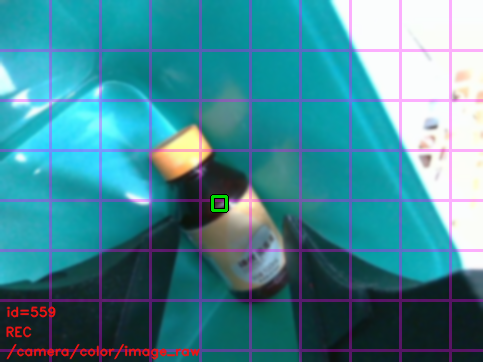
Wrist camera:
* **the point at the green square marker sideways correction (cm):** left by 0.5
